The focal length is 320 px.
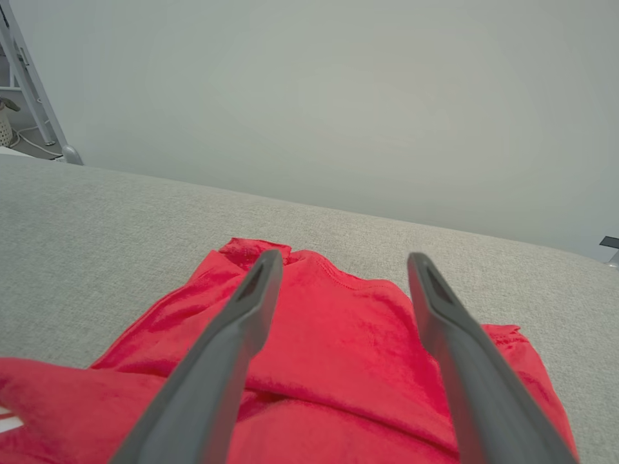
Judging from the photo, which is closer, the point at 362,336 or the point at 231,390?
the point at 231,390

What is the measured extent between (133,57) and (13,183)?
12.01 inches

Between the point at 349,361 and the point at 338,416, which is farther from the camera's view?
the point at 349,361

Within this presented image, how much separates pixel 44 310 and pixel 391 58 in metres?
0.49

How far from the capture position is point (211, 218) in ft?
1.22

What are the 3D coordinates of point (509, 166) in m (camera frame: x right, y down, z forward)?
(0.322, -0.106, 0.486)

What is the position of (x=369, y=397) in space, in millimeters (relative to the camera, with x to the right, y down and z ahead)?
(37, 103, 193)

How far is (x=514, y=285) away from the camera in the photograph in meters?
0.31

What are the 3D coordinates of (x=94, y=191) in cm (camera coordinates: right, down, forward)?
(-26.5, -5.0, 40.5)

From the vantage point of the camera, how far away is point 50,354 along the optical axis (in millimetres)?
229

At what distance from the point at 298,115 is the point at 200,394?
536mm

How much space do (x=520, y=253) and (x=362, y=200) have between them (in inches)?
11.69

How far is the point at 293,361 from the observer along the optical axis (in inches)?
8.22

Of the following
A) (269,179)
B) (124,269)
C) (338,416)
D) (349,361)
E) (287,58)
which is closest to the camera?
(338,416)

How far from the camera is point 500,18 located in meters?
0.38

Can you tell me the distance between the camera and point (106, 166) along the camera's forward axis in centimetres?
78.2

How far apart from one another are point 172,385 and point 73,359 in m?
0.22

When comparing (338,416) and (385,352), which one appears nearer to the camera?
(338,416)

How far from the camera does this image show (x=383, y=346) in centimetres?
23.1

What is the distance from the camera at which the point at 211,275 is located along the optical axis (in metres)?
0.26

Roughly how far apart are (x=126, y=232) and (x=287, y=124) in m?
0.33

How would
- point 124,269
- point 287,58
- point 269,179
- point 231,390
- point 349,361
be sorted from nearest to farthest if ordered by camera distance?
point 231,390 < point 349,361 < point 124,269 < point 287,58 < point 269,179

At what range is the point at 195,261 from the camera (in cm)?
30.8
